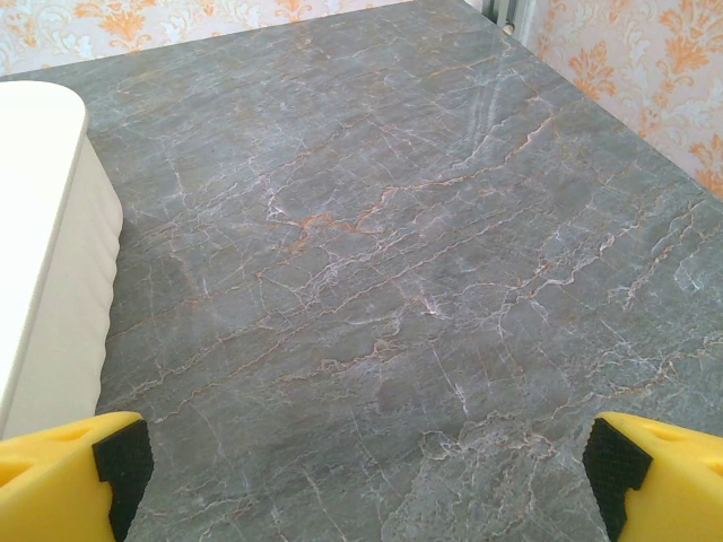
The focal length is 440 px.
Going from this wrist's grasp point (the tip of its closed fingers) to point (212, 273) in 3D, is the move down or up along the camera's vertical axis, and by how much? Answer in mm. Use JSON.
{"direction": "up", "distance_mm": 32}

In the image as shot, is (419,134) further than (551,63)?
No

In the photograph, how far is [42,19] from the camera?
34.4cm

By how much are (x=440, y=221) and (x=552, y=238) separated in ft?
0.183

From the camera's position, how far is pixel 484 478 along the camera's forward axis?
0.488 feet

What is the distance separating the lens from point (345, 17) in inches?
15.73

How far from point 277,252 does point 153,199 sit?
0.088 metres

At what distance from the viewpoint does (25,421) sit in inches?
4.64

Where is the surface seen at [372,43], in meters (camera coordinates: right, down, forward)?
(0.005, -0.185, 0.363)

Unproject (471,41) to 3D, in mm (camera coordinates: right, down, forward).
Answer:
(86, -185, 358)

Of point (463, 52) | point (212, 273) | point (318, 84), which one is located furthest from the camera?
point (463, 52)

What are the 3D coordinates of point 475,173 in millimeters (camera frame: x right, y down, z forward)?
(62, -54, 251)

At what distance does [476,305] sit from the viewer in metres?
0.194

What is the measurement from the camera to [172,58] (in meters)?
0.365

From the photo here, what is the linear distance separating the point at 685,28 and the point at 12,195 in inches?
14.75

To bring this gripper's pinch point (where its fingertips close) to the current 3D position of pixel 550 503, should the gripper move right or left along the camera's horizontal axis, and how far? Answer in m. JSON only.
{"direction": "right", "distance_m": 0.060}

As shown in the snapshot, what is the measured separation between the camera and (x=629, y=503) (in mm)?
79

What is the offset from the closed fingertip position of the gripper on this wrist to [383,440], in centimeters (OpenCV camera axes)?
(0.6, 2.7, 6.5)

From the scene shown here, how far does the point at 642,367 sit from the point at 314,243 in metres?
0.152

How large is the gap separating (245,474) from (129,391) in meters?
0.062

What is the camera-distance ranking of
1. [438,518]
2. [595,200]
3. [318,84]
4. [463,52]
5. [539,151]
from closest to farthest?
1. [438,518]
2. [595,200]
3. [539,151]
4. [318,84]
5. [463,52]

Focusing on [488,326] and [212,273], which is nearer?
[488,326]

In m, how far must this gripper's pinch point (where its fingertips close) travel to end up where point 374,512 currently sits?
0.068

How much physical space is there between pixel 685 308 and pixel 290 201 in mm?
194

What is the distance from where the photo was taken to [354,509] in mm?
145

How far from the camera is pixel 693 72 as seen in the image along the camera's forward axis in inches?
11.12

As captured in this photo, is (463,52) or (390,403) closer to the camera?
(390,403)
